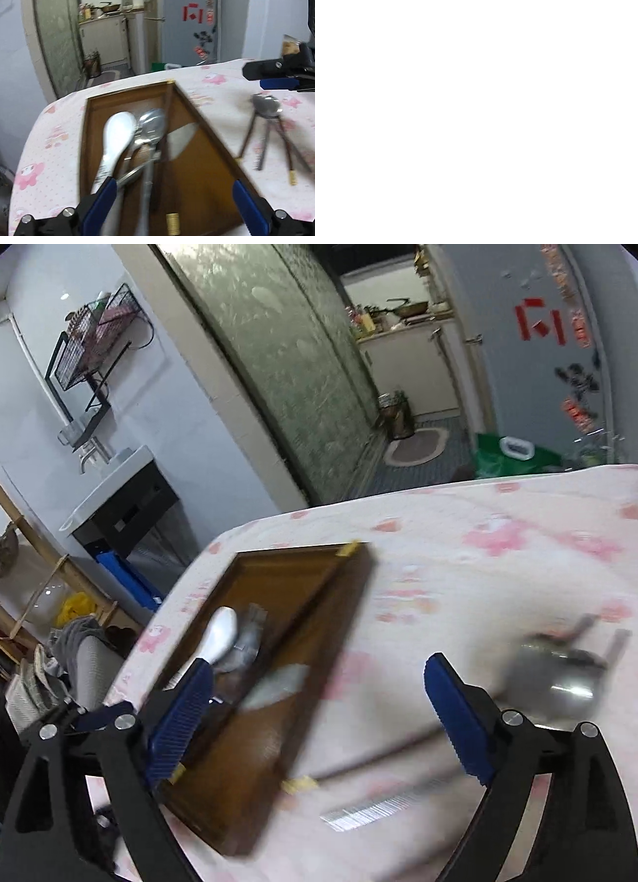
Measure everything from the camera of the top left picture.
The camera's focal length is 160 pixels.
Question: Determine the physical width of the knife blade at (x=181, y=140). Measure in cm. Reply in plain English.
Answer: The physical width of the knife blade at (x=181, y=140) comes out to 3.2 cm.

Question: Which has the larger depth value, the metal spoon at (x=150, y=140) or the fridge at (x=183, y=12)? Reply in plain English.
Answer: Comparing the fridge at (x=183, y=12) and the metal spoon at (x=150, y=140), the more distant object is the fridge.

Question: Find the distance between the white ceramic spoon at (x=115, y=142) and the camera. Measure in cm. Reply in plain English.
Answer: Relative to the camera, the white ceramic spoon at (x=115, y=142) sits at a depth of 20.2 cm.

Question: Which is nearer to us in this shot, the brown wooden tray at (x=212, y=171) or the knife blade at (x=181, y=140)? Reply in plain English.
Answer: Of the two, the brown wooden tray at (x=212, y=171) and the knife blade at (x=181, y=140), the one nearest the camera is the brown wooden tray.

